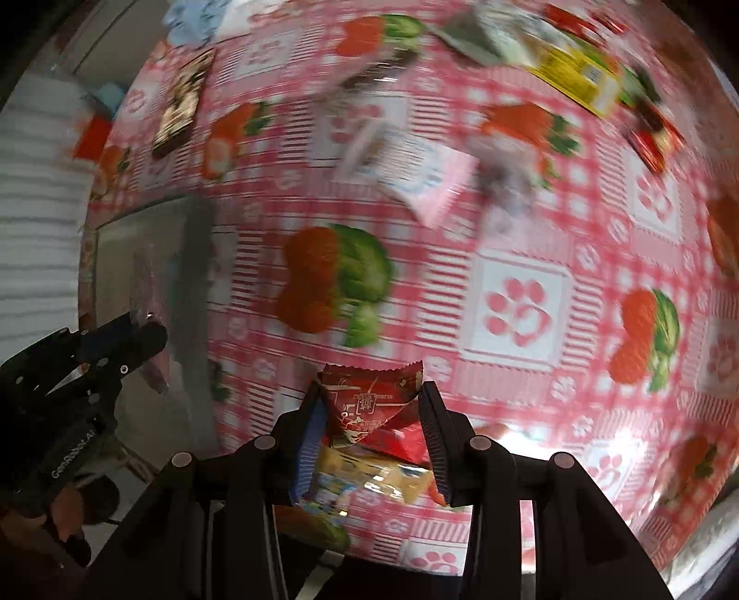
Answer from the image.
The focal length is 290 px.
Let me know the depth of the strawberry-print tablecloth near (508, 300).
Maybe 18.0 cm.
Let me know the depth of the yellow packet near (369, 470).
Maybe 20.3 cm.
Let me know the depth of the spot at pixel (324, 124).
Maybe 19.6 cm.
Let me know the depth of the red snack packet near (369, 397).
Maybe 11.3 cm.
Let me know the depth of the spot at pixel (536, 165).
Maybe 16.4 cm.
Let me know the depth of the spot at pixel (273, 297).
Maybe 21.9 cm.
